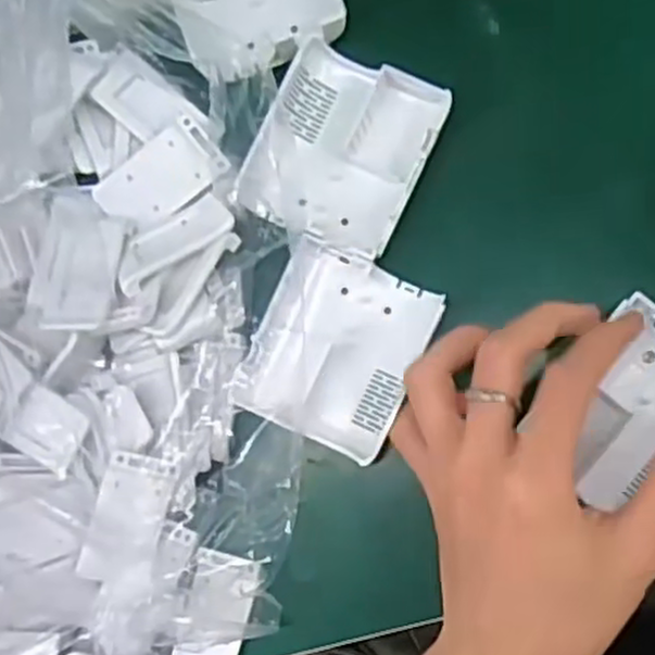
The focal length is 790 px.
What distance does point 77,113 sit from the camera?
0.367 m

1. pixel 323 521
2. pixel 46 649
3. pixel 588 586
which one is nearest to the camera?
pixel 588 586

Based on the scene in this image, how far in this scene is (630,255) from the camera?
0.374 meters

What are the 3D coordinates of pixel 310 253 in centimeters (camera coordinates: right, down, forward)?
(-0.7, -3.1, 34.7)

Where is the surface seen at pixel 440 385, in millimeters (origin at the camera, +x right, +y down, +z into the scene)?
(43, 22, 294)

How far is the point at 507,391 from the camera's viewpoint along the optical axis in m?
0.277

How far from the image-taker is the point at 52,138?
36.6cm

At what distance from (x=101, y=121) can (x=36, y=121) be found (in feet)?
0.086

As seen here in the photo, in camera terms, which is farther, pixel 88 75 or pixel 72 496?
pixel 88 75

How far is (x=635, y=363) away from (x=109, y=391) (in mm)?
221

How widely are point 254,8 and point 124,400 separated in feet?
0.615

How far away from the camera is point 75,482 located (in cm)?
32.4

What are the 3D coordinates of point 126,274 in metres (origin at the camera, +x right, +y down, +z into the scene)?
(-0.082, -0.021, 0.342)

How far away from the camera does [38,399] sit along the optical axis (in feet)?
1.092

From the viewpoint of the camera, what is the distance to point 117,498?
0.325m

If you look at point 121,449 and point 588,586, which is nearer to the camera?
point 588,586

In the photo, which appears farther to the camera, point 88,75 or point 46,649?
point 88,75

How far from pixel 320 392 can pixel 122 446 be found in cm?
8.4

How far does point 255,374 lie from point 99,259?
0.082 meters

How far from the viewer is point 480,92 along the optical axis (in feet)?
1.203

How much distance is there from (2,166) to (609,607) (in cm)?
30.4

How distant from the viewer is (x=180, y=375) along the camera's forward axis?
32.5 centimetres

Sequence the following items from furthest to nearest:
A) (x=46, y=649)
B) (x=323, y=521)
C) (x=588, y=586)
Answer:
(x=323, y=521)
(x=46, y=649)
(x=588, y=586)
